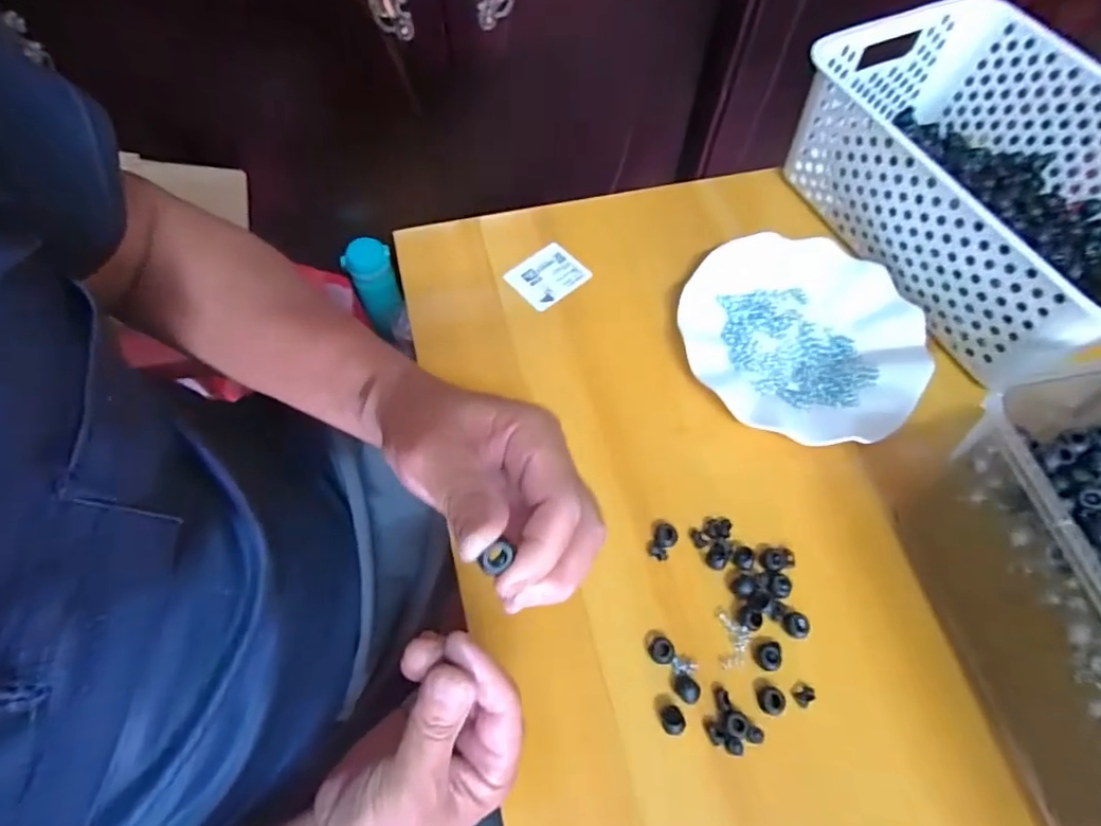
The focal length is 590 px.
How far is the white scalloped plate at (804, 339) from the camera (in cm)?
46.1
